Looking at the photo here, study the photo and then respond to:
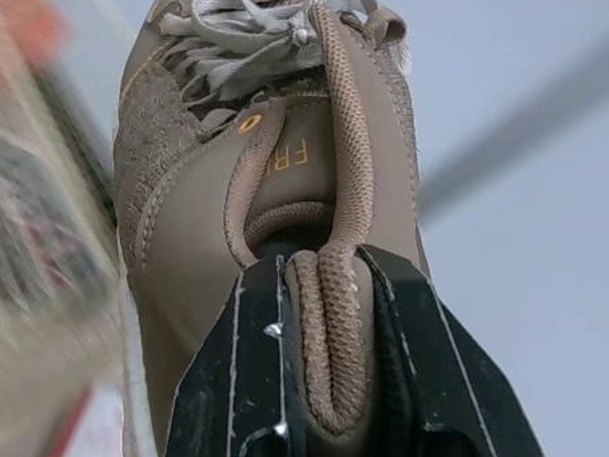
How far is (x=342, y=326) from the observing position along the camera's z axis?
7.1cm

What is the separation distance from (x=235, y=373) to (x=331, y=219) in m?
0.05

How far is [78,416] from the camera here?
392mm

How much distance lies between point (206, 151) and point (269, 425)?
2.77 inches

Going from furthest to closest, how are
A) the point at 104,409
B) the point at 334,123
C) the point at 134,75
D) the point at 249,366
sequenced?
the point at 104,409 > the point at 134,75 > the point at 334,123 > the point at 249,366

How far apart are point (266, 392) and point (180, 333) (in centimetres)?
4.9

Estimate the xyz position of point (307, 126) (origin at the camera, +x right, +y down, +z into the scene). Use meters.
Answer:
(0.000, -0.022, 0.115)

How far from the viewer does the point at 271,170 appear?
0.11 metres

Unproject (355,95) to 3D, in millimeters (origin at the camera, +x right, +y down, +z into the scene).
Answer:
(10, -27, 106)

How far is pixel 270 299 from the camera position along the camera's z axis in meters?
0.07

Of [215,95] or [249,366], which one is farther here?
[215,95]

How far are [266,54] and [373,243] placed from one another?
0.06m

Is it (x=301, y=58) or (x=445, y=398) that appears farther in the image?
(x=301, y=58)

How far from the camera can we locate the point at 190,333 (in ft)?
0.34

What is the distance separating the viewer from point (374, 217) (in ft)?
0.32

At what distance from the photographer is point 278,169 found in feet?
0.37

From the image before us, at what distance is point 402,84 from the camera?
0.408ft

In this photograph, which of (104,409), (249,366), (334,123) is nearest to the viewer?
(249,366)

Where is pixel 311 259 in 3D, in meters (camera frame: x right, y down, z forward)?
(0.001, 0.005, 0.081)

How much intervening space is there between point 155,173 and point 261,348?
68 millimetres

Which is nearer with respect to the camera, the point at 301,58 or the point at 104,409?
the point at 301,58

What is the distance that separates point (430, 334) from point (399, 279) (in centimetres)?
1.1

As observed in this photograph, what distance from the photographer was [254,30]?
13.0cm
